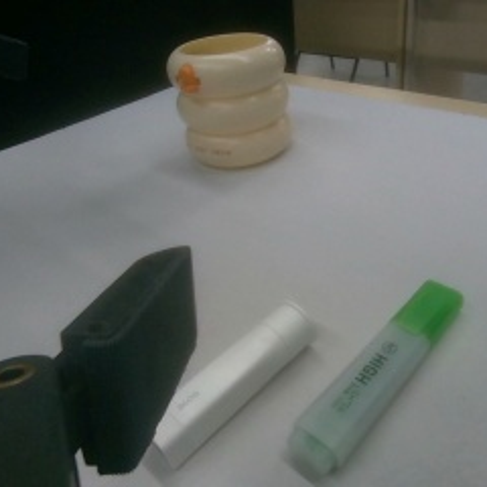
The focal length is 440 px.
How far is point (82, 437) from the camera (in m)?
0.067
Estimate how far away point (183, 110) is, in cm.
39.0
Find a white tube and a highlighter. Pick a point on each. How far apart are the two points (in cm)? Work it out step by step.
White tube: at (220, 390), depth ≈ 19.3 cm
Highlighter: at (331, 429), depth ≈ 17.9 cm
Offset across the image ≈ 4.9 cm
Depth offset = 19.3 - 17.9 = 1.4 cm
Distance = √(offset across the image² + depth offset²) = √(4.9² + 1.4²) = 5.1 cm
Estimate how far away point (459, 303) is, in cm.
23.6
